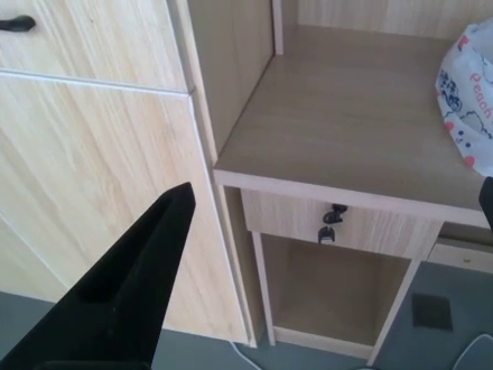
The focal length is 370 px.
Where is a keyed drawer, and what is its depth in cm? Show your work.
Pixel: (380, 231)
Opposite edges: (245, 208), (433, 241)
Size in the image = √((433 - 245)² + (241 - 208)²) = 191 px
Actual size ≈ 27.2 cm
Distance = focal length · actual size / size in the image = 370 · 27.2 / 191 = 52.7 cm
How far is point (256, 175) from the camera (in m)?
0.465
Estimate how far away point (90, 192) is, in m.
0.553
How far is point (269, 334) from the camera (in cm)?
90.6
